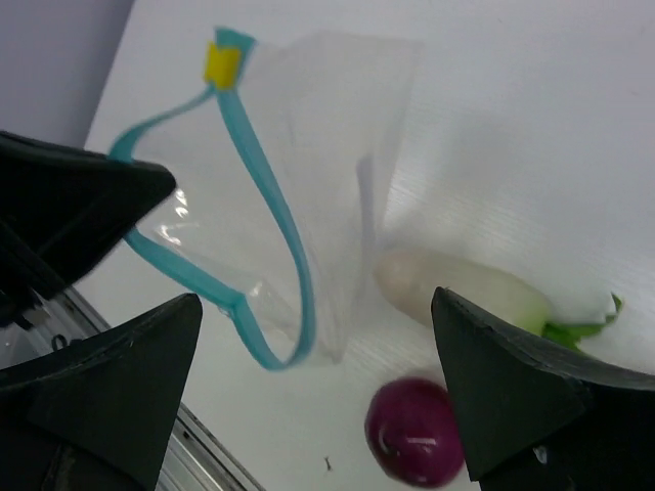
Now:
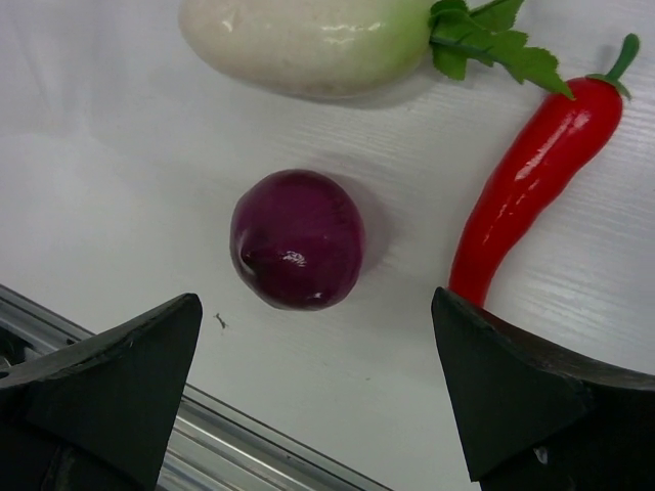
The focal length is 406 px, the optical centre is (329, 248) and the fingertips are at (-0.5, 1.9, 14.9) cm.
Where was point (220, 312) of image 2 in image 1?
[329, 456]
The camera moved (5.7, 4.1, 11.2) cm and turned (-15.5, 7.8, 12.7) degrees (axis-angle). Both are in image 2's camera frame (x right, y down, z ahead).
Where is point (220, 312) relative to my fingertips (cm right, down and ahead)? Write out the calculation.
Same point in image 1: (329, 456)
Lens distortion: small
With the camera's turn undone = (329, 456) rotated by (15.5, -7.8, -12.7) degrees = (306, 334)
Disparity in x = 306 − 220 = 86 px
Pixels from centre = 306 − 329 = -23 px
Depth = (focal length × move right − pixels from centre × move ahead) / disparity = (406 × 5.7 − (-23) × 11.2) / 86 = (2314.2 − (-257.6)) / 86 = 2571.8 / 86 = 29.9 cm
Right of the camera = (x − centre x) × depth / focal length = (220 − 329) × 29.9 / 406 = -8.0 cm
Down from the camera = (y − centre y) × depth / focal length = (312 − 248) × 29.9 / 406 = 4.7 cm
Offset = (right, down, depth) − fingertips = (-8.0, 4.7, 29.9) − (-0.5, 1.9, 14.9) = (-7.5, 2.8, 15.0) cm
Between the fingers? no
